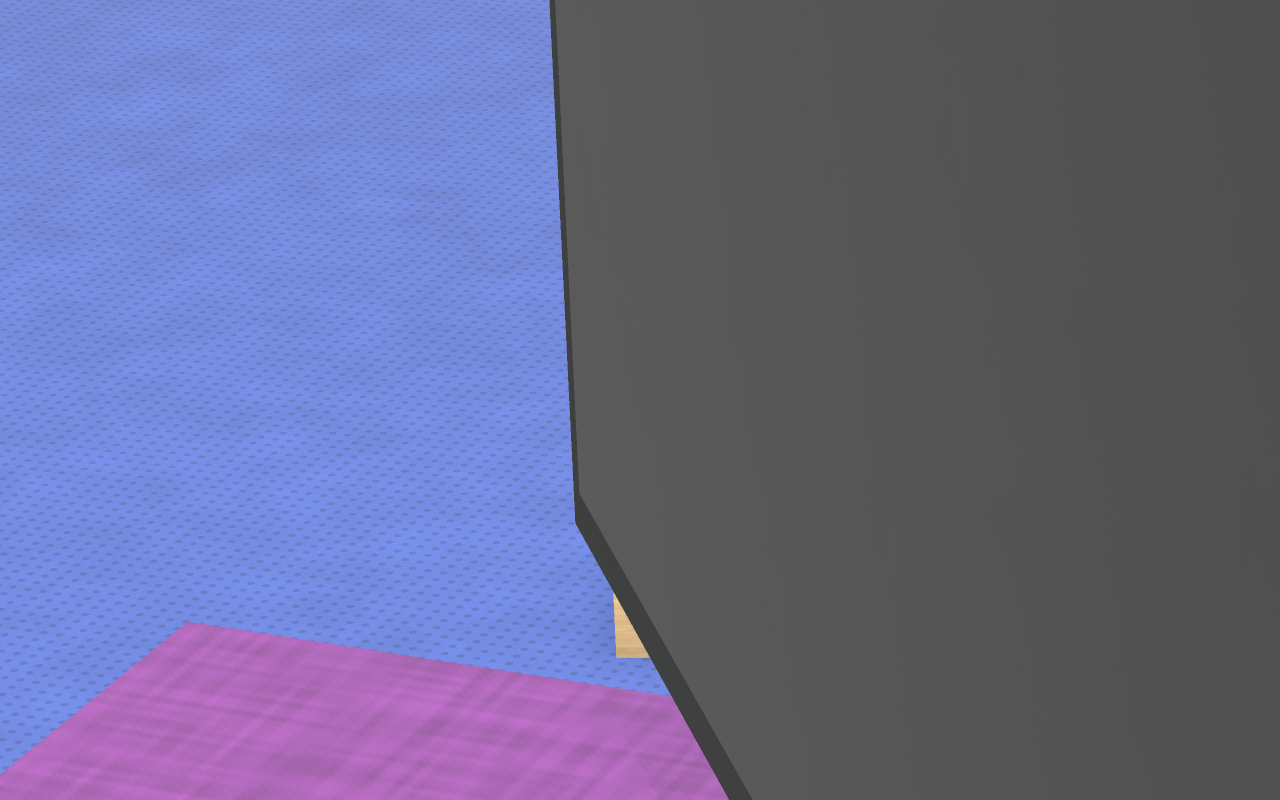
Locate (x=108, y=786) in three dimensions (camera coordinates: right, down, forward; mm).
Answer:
(-125, 91, 1220)

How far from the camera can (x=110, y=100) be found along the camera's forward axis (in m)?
3.844

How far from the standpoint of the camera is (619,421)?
1098 millimetres

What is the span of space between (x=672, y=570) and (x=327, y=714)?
212 mm

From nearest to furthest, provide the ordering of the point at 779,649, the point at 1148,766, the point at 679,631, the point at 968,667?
the point at 1148,766 → the point at 968,667 → the point at 779,649 → the point at 679,631

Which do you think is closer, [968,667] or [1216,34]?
[1216,34]

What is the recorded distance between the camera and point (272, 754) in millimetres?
1233

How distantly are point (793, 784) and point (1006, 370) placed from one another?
0.663 ft

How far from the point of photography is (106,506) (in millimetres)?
3128

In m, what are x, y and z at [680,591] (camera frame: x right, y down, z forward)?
(0.008, 0.039, 1.056)

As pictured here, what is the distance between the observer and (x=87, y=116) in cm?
381.2

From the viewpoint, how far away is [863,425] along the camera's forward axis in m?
0.882

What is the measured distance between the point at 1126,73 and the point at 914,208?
0.413 feet

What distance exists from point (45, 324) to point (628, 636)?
2.222 ft

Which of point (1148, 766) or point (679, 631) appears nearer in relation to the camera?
point (1148, 766)

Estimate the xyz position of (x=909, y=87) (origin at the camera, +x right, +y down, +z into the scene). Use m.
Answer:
(0.043, -0.050, 0.823)

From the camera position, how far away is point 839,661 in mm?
921

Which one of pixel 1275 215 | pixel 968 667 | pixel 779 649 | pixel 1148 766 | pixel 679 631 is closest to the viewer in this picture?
pixel 1275 215

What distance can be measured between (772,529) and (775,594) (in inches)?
0.51

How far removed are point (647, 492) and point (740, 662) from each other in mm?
80

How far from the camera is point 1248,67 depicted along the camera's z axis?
25.77 inches

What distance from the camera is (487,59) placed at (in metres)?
3.898
